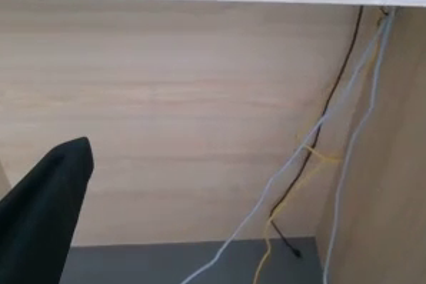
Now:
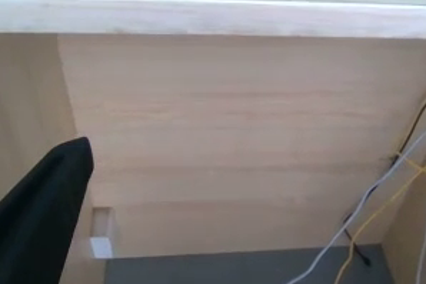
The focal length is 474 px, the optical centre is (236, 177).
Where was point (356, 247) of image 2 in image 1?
[285, 240]
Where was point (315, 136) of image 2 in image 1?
[222, 125]
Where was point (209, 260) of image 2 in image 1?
[137, 249]
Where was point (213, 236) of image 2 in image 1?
[141, 225]
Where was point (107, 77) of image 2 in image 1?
[0, 64]
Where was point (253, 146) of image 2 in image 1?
[161, 134]
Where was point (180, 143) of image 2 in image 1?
[87, 130]
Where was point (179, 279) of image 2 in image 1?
[105, 266]
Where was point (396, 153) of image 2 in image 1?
[310, 144]
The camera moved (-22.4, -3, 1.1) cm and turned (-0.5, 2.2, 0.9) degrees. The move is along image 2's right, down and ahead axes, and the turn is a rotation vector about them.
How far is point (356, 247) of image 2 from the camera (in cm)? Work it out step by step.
In image 1: (285, 240)
Lens distortion: small
With the camera's turn undone = (285, 240) rotated by (0.5, -2.2, -0.9) degrees = (268, 235)
Parallax in x = 268 − 356 = -88 px
Pixels from centre = 268 − 236 = 32 px
Depth = (focal length × move right − pixels from centre × move ahead) / parallax = (474 × (-22.4) − 32 × 1.1) / (-88) = (-10617.6 − 35.2) / (-88) = -10652.8 / (-88) = 121.1 cm
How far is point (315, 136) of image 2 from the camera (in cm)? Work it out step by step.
In image 1: (222, 125)
Lens distortion: small
With the camera's turn undone = (222, 125) rotated by (0.5, -2.2, -0.9) degrees = (203, 121)
Parallax in x = 203 − 315 = -112 px
Pixels from centre = 203 − 236 = -33 px
Depth = (focal length × move right − pixels from centre × move ahead) / parallax = (474 × (-22.4) − (-33) × 1.1) / (-112) = (-10617.6 − (-36.3)) / (-112) = -10581.3 / (-112) = 94.5 cm
